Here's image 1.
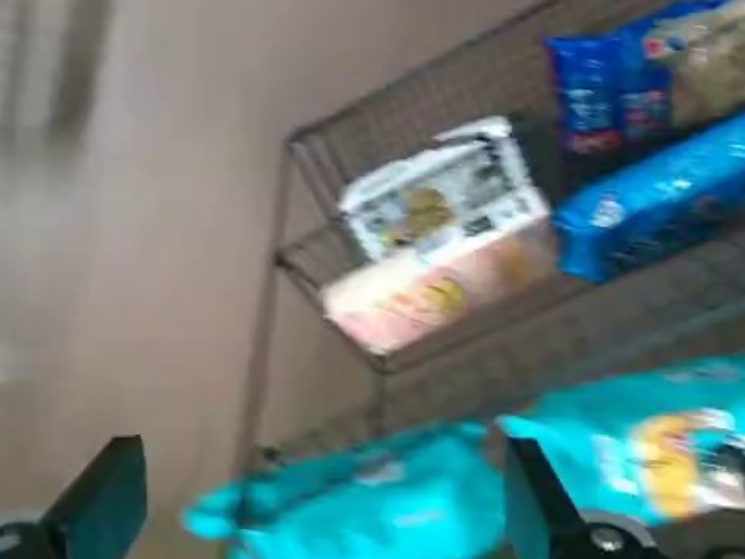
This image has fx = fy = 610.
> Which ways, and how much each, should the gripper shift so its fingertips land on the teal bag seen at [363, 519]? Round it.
1 cm right / 6 cm down / 6 cm forward
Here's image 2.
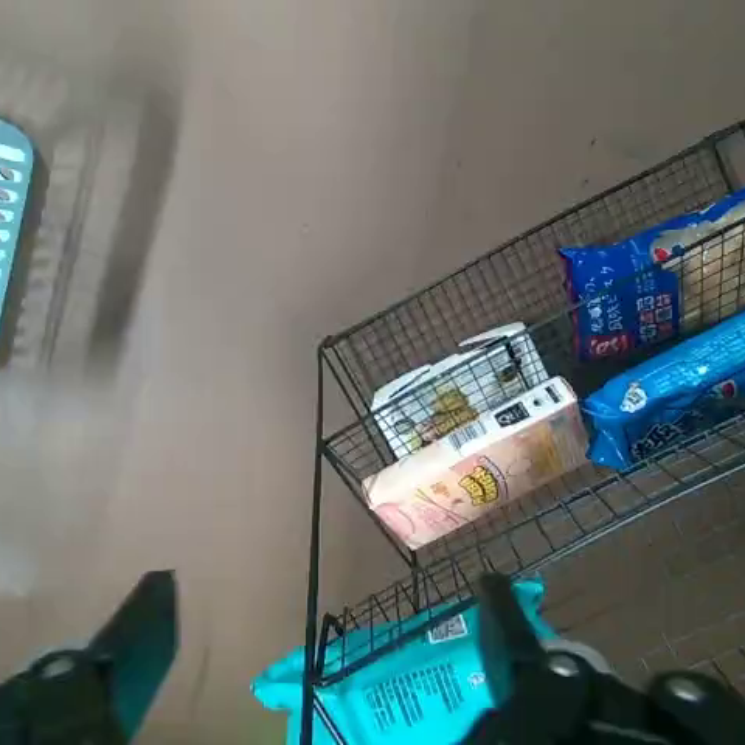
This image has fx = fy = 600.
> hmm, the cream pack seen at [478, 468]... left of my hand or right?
right
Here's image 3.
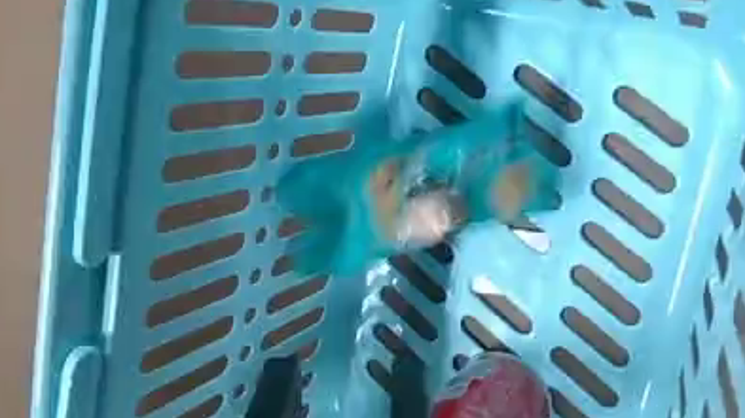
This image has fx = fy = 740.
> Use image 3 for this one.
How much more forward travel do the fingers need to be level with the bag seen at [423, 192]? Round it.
approximately 18 cm
